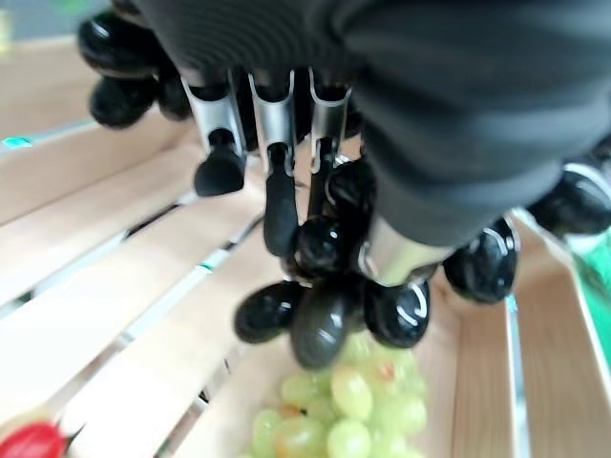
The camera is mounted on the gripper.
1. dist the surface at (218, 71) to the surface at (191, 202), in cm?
19.6 cm
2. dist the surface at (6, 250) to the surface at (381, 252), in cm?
24.1 cm
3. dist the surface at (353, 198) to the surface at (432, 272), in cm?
3.7 cm
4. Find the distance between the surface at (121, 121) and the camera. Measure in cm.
11.3 cm
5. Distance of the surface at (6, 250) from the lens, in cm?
19.0 cm
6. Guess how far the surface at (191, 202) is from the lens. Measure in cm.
27.7 cm
